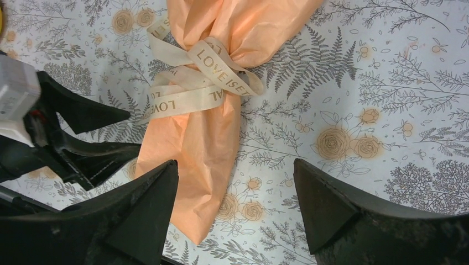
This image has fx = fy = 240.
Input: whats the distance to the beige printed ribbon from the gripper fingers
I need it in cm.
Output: 14.4
